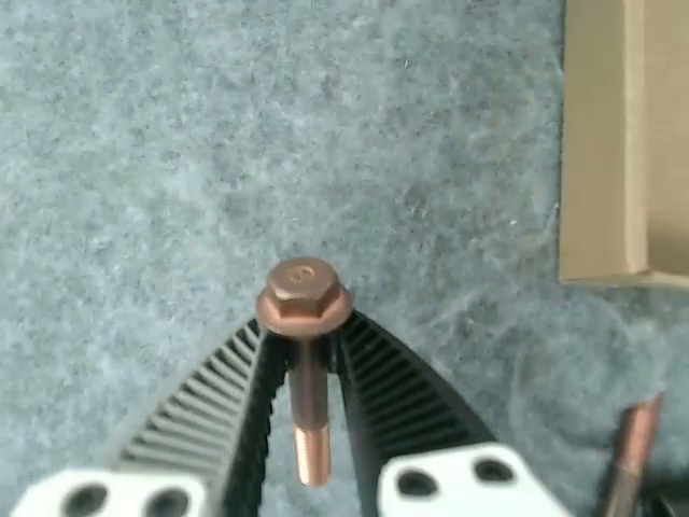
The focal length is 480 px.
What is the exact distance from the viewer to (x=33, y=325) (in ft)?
0.576

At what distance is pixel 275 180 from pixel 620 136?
0.111m

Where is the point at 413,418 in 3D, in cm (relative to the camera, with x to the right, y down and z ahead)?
(1.3, 2.9, 8.9)

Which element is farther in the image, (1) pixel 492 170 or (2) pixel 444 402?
(1) pixel 492 170

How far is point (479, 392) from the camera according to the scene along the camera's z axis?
17.1 centimetres

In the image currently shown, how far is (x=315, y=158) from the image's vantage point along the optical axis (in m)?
0.179

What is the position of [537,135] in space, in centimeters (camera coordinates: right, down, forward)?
(7.1, -4.6, 17.9)

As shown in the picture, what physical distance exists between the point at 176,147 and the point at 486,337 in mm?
133

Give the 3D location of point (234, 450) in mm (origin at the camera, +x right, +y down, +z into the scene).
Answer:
(-18, 32, 81)

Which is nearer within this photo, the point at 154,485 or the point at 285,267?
the point at 154,485

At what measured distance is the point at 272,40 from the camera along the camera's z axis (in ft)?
0.603

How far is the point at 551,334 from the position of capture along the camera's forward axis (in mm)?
172

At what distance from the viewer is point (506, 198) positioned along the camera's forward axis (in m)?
0.177

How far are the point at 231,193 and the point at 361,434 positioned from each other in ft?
0.376

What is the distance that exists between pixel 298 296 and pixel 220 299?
7.9 cm

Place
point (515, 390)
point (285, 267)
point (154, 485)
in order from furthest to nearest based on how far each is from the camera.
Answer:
point (515, 390), point (285, 267), point (154, 485)

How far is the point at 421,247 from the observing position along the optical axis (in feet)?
0.576

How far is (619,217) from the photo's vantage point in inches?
5.49

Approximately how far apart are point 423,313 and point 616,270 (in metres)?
0.062

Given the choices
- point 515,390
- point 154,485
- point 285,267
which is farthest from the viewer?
point 515,390

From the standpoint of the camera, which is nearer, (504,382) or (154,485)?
(154,485)

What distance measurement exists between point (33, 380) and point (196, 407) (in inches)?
4.67

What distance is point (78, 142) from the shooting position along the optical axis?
182mm
